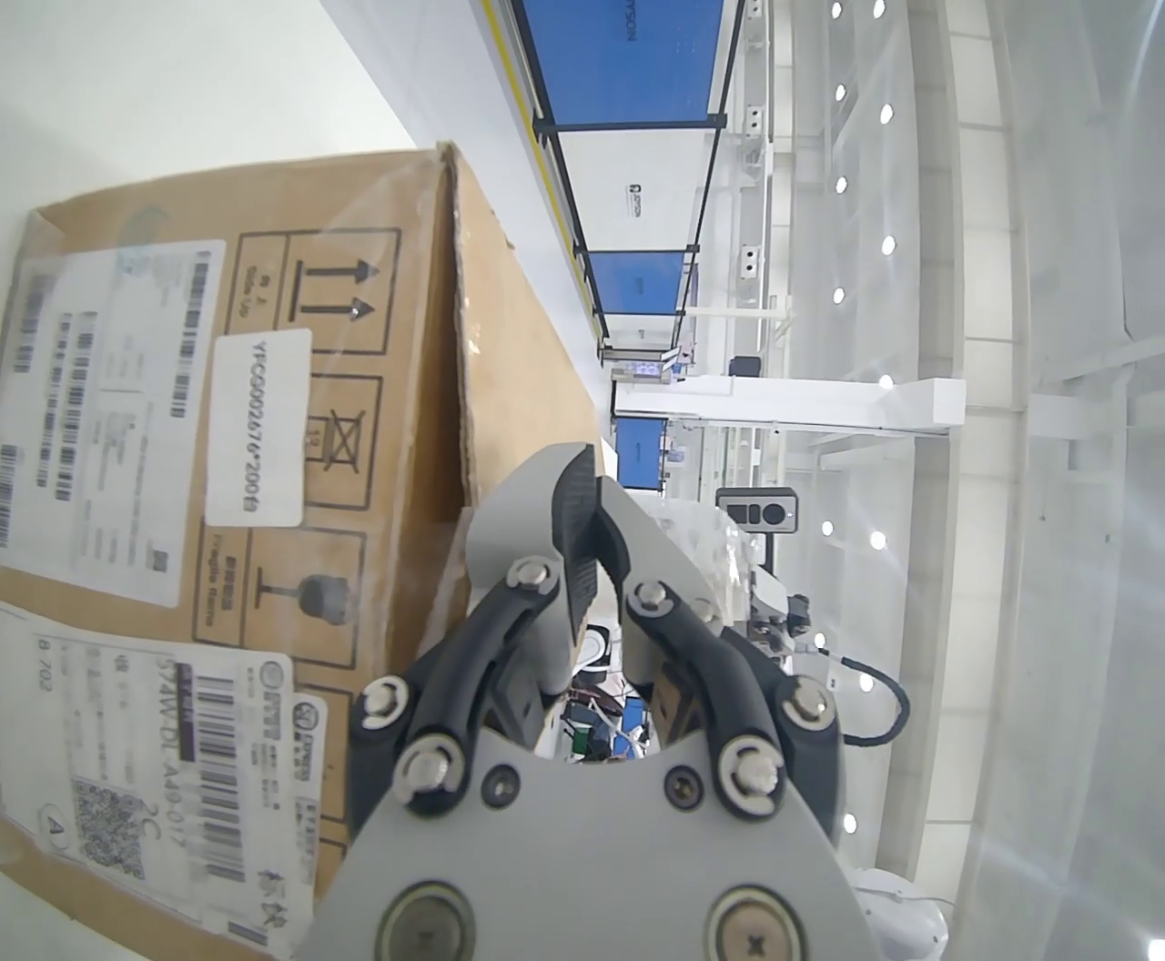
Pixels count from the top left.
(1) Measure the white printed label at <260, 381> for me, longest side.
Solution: About 5.1 cm, I think.
